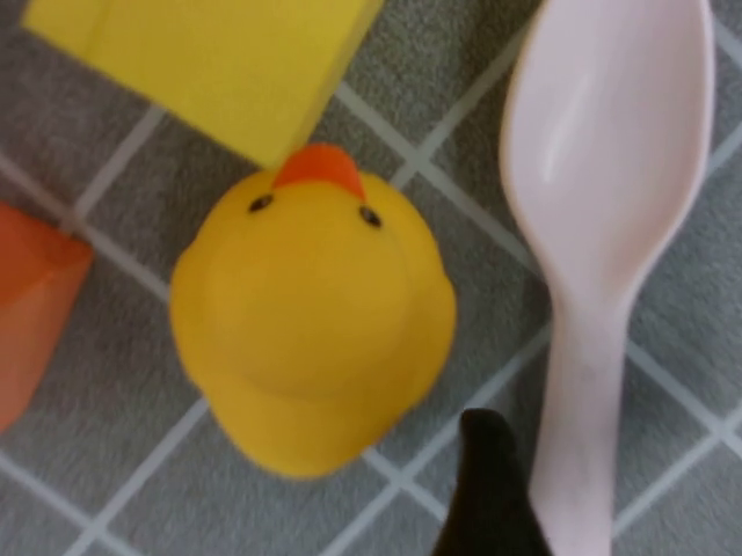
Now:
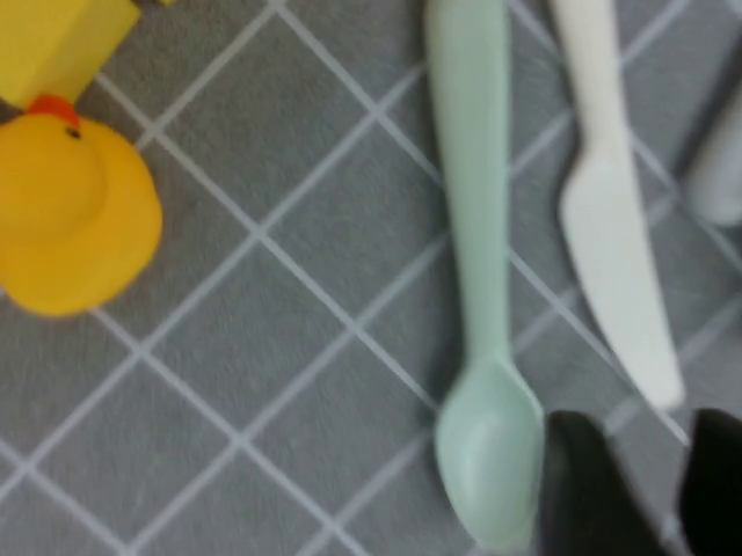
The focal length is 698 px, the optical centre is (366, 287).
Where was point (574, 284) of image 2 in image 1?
out of view
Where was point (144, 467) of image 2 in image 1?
out of view
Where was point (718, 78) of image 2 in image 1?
out of view
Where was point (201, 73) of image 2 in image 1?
[491, 62]
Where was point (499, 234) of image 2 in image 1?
out of view
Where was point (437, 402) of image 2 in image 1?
out of view
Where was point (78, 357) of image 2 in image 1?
[314, 490]
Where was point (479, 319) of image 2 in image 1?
out of view
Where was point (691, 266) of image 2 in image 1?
out of view
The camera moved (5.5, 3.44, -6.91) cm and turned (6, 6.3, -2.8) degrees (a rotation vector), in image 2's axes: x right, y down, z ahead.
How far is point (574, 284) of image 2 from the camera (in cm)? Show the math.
In image 1: out of view, so can't triangulate
Depth: about 20.9 cm
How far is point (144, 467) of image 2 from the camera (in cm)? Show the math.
In image 1: out of view, so can't triangulate
Depth: about 20.9 cm
